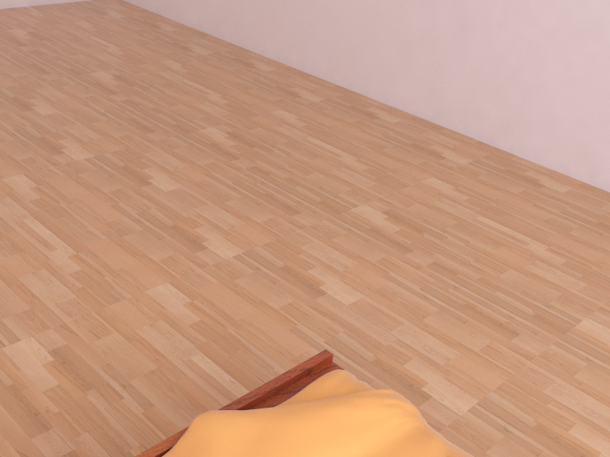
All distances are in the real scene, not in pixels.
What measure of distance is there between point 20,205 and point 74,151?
43 centimetres

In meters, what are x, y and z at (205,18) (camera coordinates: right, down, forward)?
(-0.54, -1.15, 4.08)

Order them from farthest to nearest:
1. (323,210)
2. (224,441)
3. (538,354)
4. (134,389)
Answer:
(323,210) → (538,354) → (134,389) → (224,441)

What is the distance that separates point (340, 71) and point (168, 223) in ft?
5.09

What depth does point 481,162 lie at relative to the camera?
2.79 m

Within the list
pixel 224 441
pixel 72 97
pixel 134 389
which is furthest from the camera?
pixel 72 97

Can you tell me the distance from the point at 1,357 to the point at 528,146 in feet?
6.69

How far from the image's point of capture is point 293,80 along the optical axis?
3.49 metres

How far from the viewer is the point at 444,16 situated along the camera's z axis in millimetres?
2936

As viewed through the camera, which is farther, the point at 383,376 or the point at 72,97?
the point at 72,97

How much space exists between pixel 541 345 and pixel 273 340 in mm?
666

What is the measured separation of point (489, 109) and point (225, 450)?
2.23 metres

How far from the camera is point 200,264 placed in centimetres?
202

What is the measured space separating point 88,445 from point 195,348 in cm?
35

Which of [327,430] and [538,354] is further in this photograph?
[538,354]

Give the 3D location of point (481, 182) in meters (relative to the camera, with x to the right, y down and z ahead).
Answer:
(0.64, -0.17, 2.63)

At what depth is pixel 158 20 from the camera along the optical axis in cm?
429

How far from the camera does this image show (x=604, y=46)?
2.49 meters

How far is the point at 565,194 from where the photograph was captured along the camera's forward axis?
2.58m

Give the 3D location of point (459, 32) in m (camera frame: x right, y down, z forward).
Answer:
(0.62, -0.78, 2.91)

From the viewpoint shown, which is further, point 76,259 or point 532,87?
point 532,87

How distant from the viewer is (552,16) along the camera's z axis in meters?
2.60

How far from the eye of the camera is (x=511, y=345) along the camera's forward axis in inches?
70.0
